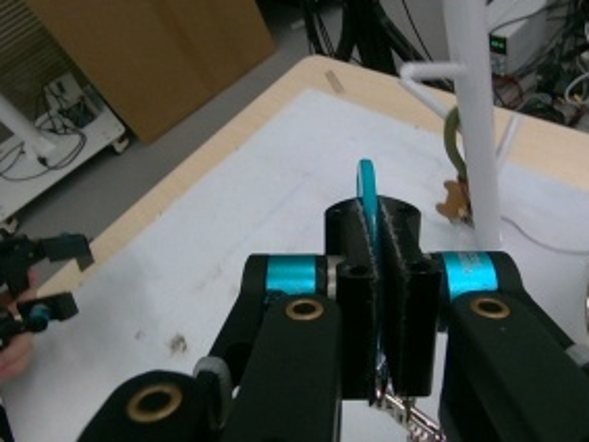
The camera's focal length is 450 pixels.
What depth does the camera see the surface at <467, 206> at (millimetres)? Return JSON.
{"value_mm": 376}
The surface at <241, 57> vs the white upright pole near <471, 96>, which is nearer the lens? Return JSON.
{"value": "white upright pole near <471, 96>"}
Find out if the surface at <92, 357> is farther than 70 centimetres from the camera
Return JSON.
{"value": false}
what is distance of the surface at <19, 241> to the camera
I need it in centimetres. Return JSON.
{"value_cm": 45}
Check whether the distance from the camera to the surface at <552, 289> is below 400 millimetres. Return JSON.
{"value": true}
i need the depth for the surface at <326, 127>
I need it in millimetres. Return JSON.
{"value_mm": 551}
